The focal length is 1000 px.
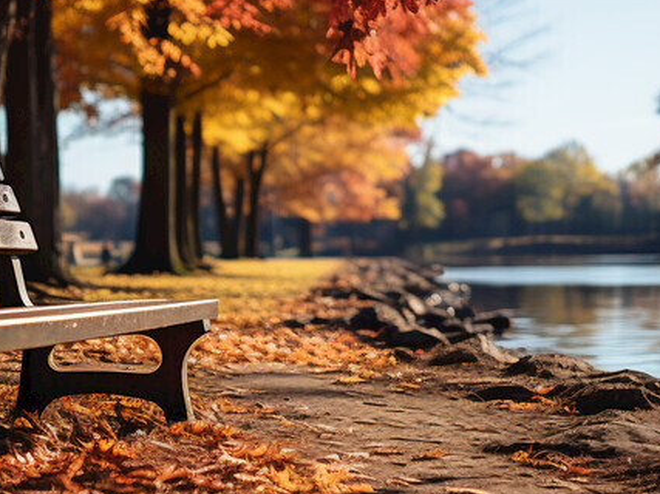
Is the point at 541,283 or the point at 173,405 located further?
the point at 541,283

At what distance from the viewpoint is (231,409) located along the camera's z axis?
5083mm

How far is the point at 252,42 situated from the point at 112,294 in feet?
22.1

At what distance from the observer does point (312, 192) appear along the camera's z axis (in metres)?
42.8

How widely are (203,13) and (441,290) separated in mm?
11499

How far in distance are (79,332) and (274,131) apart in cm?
2710

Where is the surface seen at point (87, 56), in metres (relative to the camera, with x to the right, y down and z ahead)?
(-4.34, -3.41, 17.61)

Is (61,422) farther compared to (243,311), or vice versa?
(243,311)

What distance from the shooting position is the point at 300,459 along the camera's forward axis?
4.07m

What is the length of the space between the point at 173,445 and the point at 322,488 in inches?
30.5

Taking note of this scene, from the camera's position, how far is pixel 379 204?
47.6 m

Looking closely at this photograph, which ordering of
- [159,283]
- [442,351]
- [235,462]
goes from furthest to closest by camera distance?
[159,283] > [442,351] > [235,462]

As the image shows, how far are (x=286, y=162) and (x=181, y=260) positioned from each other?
17.9m

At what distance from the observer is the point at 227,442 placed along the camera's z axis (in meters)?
4.21

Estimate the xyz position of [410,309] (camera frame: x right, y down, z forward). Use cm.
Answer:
(103, 82, 1320)

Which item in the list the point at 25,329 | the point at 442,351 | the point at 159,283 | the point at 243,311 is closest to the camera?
the point at 25,329

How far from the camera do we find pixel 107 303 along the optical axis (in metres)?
4.04

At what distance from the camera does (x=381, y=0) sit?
5200 mm

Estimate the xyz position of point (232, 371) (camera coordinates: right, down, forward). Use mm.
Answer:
(-645, 818, 6549)

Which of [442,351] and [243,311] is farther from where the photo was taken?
[243,311]

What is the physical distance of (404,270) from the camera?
2741 cm

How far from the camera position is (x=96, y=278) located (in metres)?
15.9

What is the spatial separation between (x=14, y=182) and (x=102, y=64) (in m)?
7.84
